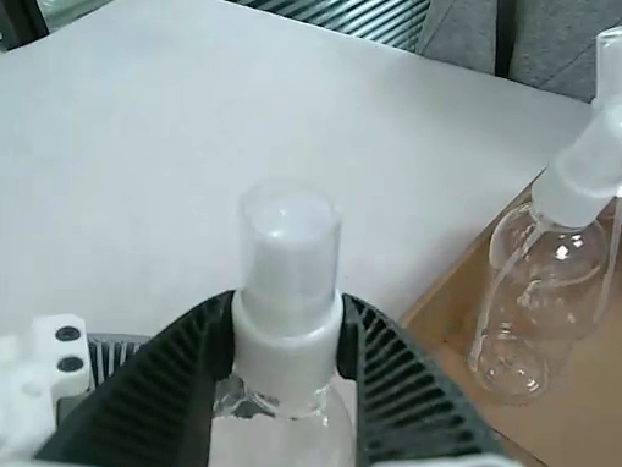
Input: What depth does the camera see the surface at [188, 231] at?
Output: about 35.6 cm
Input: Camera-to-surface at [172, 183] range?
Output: about 39.2 cm
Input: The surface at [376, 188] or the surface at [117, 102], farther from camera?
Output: the surface at [117, 102]
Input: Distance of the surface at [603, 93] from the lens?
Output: about 20.3 cm
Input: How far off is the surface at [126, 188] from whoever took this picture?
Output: about 39.2 cm
